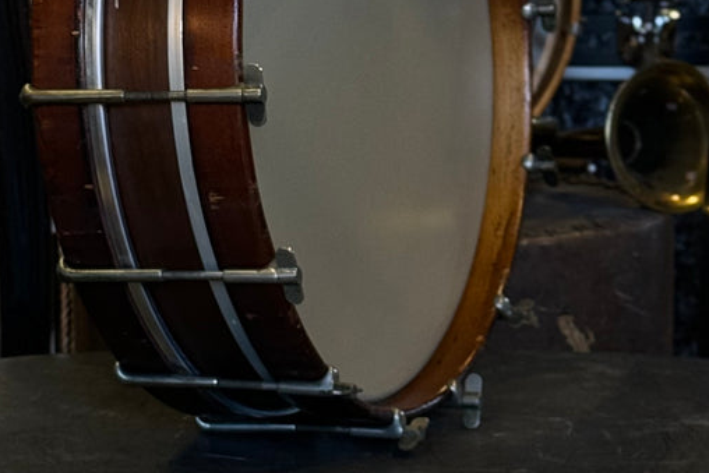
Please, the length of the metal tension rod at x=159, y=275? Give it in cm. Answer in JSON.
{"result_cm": 12.1}
